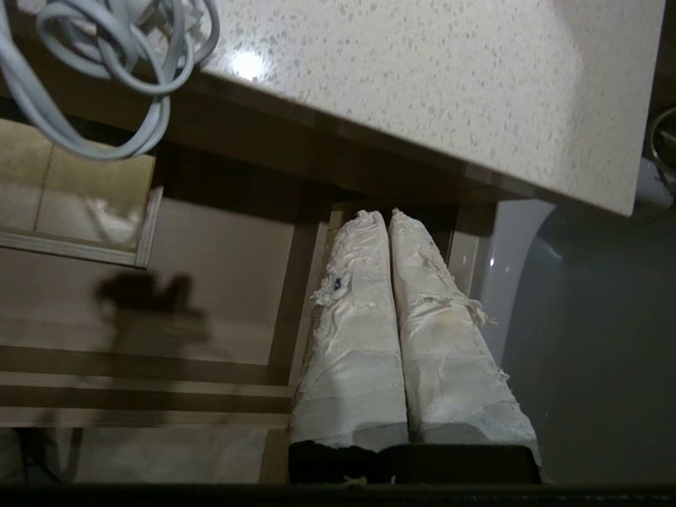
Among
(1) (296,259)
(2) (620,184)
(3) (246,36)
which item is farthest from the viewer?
(1) (296,259)

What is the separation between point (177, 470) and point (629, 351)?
3.284 ft

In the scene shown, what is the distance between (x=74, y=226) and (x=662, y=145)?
936mm

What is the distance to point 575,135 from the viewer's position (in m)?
0.340

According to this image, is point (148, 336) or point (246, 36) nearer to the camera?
point (246, 36)

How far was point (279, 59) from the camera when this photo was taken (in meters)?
0.257

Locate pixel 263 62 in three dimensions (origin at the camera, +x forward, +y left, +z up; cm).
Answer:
(25.4, 4.2, 10.7)

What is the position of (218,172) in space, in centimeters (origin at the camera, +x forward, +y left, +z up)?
(78.4, 20.4, 13.9)

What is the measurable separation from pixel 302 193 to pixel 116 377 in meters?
0.420

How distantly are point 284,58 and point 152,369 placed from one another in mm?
595

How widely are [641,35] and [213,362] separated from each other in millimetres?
735

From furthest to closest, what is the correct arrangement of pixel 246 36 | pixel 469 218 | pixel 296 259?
pixel 296 259 → pixel 469 218 → pixel 246 36

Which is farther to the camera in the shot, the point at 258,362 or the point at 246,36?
the point at 258,362

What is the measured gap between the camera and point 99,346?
2.368 feet

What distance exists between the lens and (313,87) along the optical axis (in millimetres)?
265

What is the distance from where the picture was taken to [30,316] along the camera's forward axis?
2.234 ft

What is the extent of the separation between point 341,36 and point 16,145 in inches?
24.73

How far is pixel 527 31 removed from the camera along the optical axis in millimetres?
319

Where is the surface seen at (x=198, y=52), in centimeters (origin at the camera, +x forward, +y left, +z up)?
(24.1, 7.4, 10.6)

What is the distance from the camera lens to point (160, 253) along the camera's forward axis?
2.474ft

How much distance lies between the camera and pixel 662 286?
880 mm

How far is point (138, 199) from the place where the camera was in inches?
29.02

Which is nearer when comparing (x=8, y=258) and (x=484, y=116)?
(x=484, y=116)
